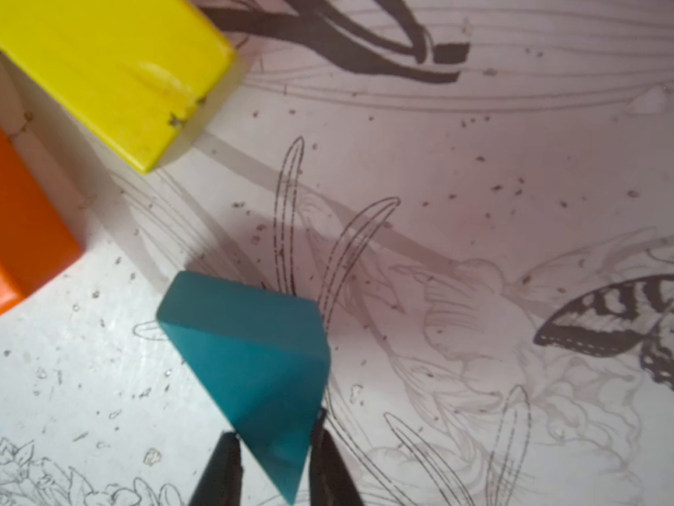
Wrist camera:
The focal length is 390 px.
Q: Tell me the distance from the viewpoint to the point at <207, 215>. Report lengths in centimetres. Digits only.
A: 10.6
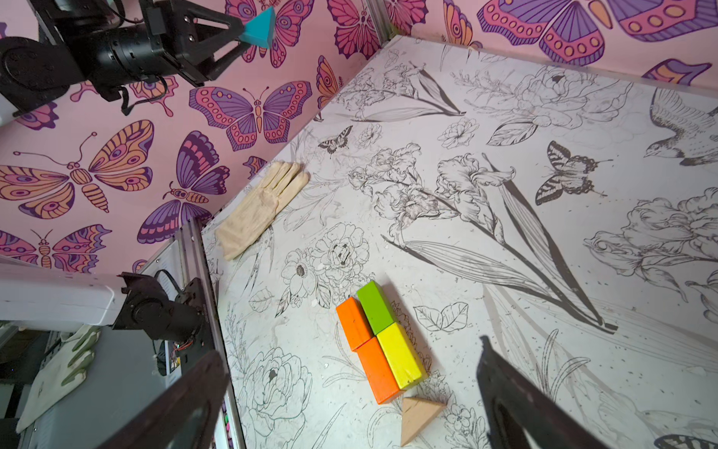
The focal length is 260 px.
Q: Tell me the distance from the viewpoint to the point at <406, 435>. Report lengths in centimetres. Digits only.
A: 27.0
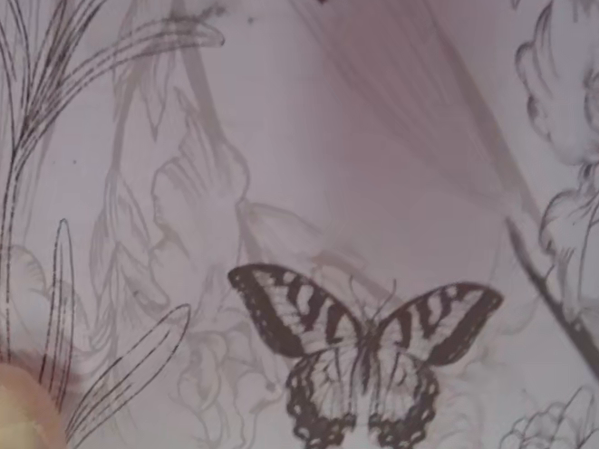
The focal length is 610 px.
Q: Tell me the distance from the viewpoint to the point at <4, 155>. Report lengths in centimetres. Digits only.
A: 14.6
